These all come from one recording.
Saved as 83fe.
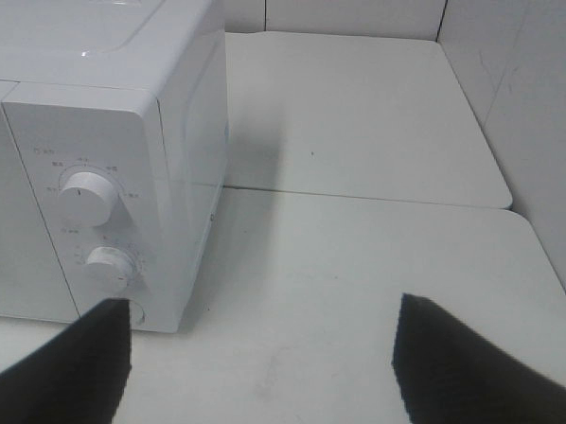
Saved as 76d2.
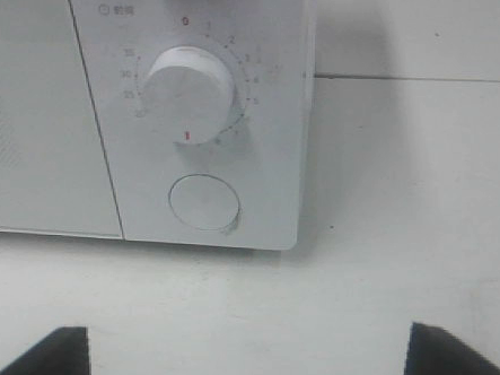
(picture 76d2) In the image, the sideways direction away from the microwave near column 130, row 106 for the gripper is right.
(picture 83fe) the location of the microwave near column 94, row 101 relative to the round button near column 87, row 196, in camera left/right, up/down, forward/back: 1.3 centimetres right, 6.0 centimetres up and 2.2 centimetres back
